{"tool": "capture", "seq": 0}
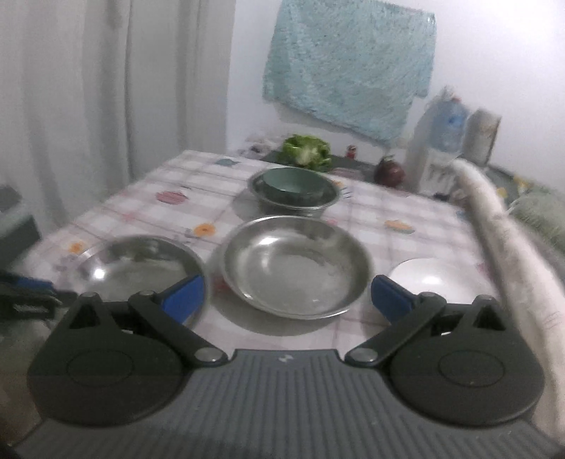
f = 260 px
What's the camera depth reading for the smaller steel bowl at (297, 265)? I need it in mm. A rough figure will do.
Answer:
359 millimetres
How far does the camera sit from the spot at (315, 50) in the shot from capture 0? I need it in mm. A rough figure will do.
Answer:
1835 millimetres
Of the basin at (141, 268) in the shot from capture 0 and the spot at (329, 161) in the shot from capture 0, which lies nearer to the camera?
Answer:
the basin at (141, 268) in the shot from capture 0
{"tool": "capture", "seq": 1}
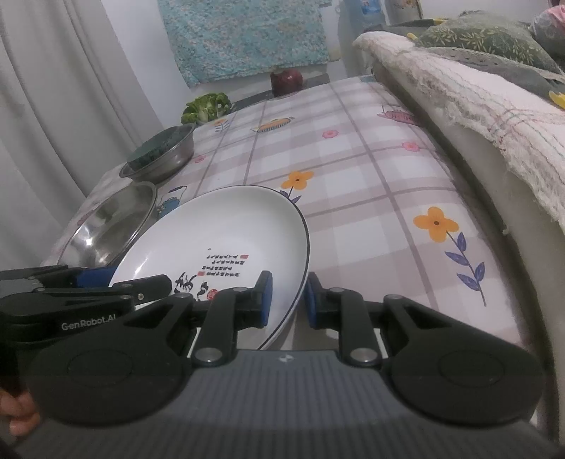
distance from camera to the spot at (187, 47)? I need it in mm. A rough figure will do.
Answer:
1736 millimetres
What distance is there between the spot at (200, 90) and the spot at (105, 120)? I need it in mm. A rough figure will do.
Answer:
898 millimetres
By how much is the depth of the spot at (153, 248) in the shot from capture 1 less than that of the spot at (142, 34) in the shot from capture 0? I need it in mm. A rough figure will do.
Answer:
808 millimetres
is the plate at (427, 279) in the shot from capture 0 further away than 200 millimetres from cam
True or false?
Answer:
true
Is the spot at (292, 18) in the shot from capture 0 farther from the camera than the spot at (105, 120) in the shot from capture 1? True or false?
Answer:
true
